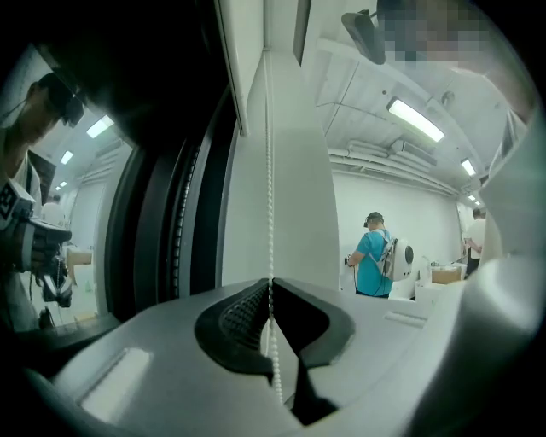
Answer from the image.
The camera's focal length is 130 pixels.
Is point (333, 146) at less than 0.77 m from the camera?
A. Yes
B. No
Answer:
B. No
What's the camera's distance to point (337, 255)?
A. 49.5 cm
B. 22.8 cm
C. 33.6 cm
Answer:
B. 22.8 cm
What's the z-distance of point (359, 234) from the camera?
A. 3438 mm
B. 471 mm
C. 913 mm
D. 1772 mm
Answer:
D. 1772 mm
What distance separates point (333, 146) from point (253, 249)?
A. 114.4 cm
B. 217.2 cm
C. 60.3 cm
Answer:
B. 217.2 cm
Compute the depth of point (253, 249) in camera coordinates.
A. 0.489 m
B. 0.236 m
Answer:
B. 0.236 m
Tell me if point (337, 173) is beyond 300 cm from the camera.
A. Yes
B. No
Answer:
B. No
